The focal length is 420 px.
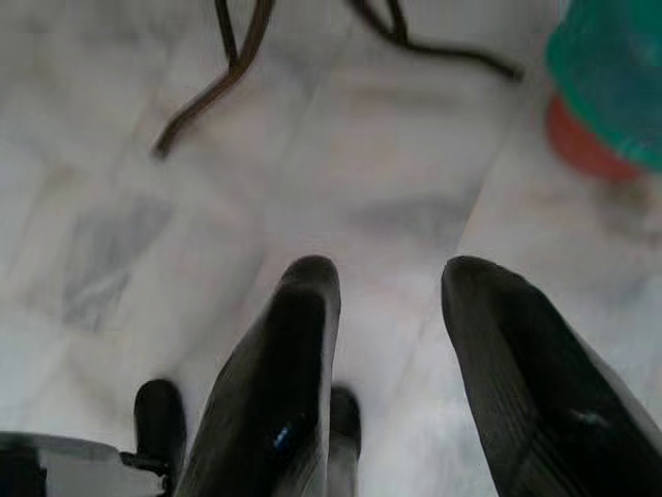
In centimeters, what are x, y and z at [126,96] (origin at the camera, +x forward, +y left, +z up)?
(81.7, 40.4, 29.4)

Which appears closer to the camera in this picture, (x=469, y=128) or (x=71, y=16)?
(x=469, y=128)

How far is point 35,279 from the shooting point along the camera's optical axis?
72.6cm

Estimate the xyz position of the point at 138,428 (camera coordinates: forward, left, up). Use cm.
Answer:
(60.8, 28.3, -26.8)

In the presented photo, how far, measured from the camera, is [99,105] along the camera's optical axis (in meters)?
0.821

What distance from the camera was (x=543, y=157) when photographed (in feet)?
2.295

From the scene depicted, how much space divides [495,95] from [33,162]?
896 millimetres

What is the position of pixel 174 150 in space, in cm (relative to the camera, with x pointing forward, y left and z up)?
(76.9, 29.1, 17.6)

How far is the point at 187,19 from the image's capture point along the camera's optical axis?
0.833 metres

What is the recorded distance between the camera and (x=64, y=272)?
28.41 inches

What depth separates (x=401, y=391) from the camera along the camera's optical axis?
24.23 inches

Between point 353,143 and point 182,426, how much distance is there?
0.538 m

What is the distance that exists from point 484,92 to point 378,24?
12.49 inches

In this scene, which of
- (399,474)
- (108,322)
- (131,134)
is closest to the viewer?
(399,474)

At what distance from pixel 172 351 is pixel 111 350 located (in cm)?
10.6

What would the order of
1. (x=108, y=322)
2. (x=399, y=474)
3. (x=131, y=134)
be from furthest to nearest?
(x=131, y=134), (x=108, y=322), (x=399, y=474)

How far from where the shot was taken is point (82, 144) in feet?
2.646

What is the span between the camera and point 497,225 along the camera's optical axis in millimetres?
664

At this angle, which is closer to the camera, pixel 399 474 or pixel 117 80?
pixel 399 474

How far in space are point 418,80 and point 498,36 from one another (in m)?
0.193

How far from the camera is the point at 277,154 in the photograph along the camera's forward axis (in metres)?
0.739

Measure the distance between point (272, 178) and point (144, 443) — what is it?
0.450 meters
